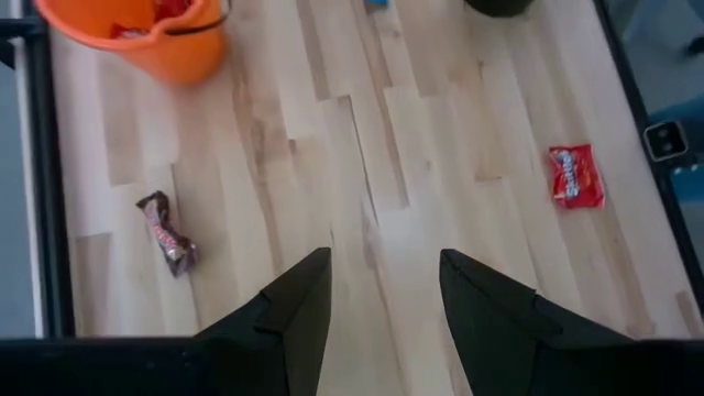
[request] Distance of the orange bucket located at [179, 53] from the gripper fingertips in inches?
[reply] 14.1 inches.
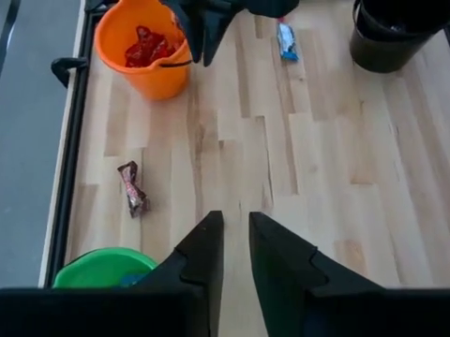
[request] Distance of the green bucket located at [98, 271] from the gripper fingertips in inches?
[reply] 14.2 inches.
